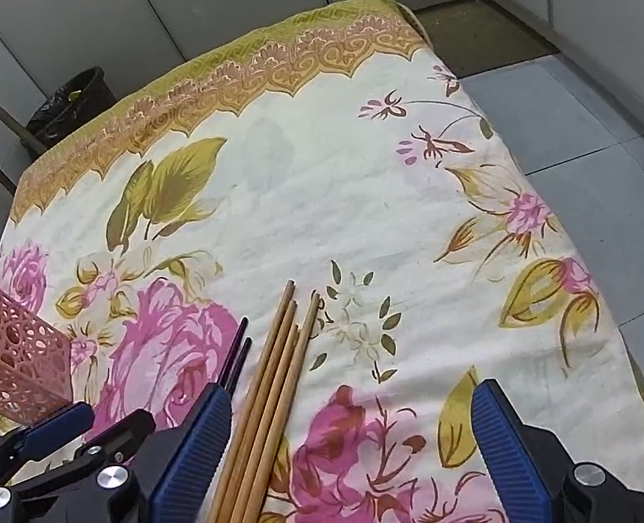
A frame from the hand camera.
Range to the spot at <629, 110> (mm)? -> ~617 millimetres
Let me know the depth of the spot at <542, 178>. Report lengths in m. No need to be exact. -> ~0.64 metres
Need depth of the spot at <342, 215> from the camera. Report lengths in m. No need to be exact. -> ~0.31 metres
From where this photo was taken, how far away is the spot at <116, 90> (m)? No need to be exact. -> ~1.04 metres
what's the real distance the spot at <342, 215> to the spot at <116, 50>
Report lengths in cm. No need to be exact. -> ~100 centimetres
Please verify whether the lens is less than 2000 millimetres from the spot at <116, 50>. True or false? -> True
